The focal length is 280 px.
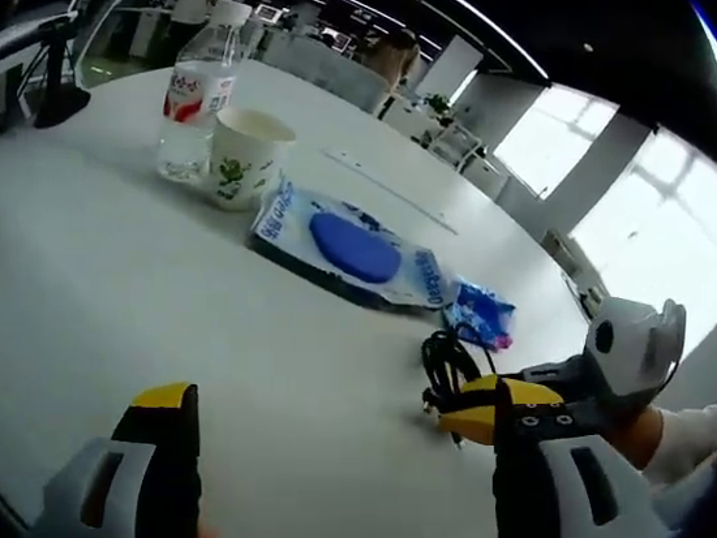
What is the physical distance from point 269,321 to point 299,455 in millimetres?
96

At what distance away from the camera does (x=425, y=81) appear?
4664 millimetres

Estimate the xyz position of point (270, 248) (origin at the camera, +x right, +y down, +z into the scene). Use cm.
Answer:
(-7.7, -1.8, 23.3)

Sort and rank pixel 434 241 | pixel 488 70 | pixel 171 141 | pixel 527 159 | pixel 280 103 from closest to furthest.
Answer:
pixel 171 141
pixel 434 241
pixel 280 103
pixel 527 159
pixel 488 70

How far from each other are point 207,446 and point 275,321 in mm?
102

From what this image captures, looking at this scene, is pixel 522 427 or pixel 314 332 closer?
pixel 522 427

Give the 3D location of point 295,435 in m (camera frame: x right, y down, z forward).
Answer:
(-0.038, 0.102, 0.143)

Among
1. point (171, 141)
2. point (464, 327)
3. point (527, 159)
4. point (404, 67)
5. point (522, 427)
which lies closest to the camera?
point (522, 427)

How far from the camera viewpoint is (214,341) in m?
0.154

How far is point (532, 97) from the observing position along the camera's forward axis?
3.272m

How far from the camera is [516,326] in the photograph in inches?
16.27

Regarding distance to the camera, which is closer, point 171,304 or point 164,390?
point 164,390

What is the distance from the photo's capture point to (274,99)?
51.2cm

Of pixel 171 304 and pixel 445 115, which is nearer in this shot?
pixel 171 304

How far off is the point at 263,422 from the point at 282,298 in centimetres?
9.6

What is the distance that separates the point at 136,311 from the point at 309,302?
5.26 inches

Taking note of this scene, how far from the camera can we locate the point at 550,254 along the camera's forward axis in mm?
1884

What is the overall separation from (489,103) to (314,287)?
19.606 ft

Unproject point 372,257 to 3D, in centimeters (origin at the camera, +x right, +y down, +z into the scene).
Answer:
(1.4, -1.2, 28.4)

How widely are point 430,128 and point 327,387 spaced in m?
3.378

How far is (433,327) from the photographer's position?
286mm

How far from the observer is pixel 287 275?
0.737 feet

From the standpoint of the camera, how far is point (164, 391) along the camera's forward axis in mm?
79
